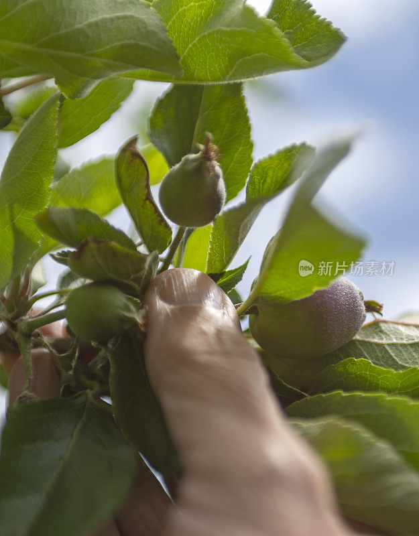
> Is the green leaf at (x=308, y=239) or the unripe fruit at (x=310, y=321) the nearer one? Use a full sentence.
From the camera's viewpoint, the closer of the green leaf at (x=308, y=239) and the unripe fruit at (x=310, y=321) is the green leaf.
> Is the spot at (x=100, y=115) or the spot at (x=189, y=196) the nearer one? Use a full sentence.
From the camera's viewpoint, the closer of the spot at (x=100, y=115) and the spot at (x=189, y=196) is the spot at (x=189, y=196).
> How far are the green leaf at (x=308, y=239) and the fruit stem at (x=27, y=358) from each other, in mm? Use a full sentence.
The distance separating the green leaf at (x=308, y=239) and the fruit stem at (x=27, y=358) is roughly 78 millimetres.
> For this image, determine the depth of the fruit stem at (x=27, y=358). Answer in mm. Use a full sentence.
The distance from the camera to the fruit stem at (x=27, y=358) comes out to 215 millimetres.
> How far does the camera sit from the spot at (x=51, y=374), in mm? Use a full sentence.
The distance between the lens and the spot at (x=51, y=374) is 230 millimetres.
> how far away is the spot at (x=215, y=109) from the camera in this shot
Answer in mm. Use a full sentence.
From the viewpoint of this photo, the spot at (x=215, y=109) is 224 millimetres away.
